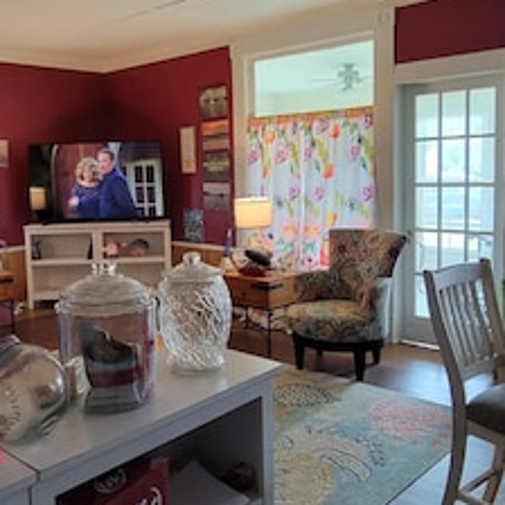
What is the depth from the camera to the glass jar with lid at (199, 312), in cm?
145.8
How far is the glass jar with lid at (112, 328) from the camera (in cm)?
127.0
